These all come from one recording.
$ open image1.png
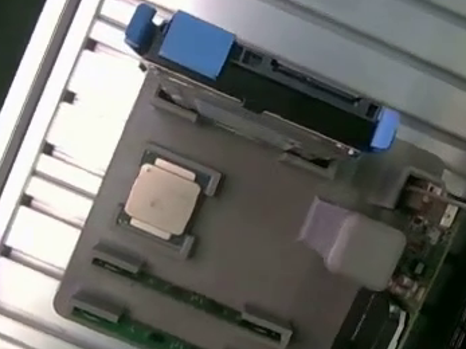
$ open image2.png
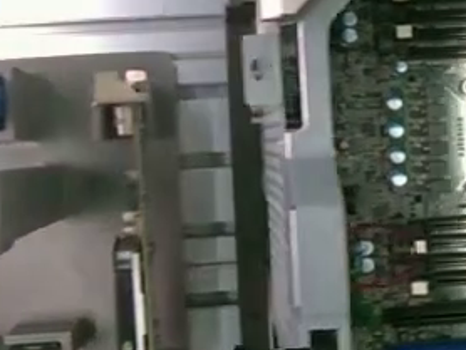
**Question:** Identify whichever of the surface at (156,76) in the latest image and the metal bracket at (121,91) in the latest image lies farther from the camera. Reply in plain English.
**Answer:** Between the surface at (156,76) in the latest image and the metal bracket at (121,91) in the latest image, the one lying at greater depth is the surface at (156,76) in the latest image.

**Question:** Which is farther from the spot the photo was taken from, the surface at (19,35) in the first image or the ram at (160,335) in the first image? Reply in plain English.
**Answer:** Between the surface at (19,35) in the first image and the ram at (160,335) in the first image, the object deeper in the scene is the surface at (19,35) in the first image.

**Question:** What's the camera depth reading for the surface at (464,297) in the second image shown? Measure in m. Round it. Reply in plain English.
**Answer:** Measured from the camera, the surface at (464,297) in the second image shown is 0.37 m away.

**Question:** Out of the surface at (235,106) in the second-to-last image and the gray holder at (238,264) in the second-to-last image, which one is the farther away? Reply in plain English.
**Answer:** Depth comparison of the surface at (235,106) in the second-to-last image and the gray holder at (238,264) in the second-to-last image: the farther is the gray holder at (238,264) in the second-to-last image.

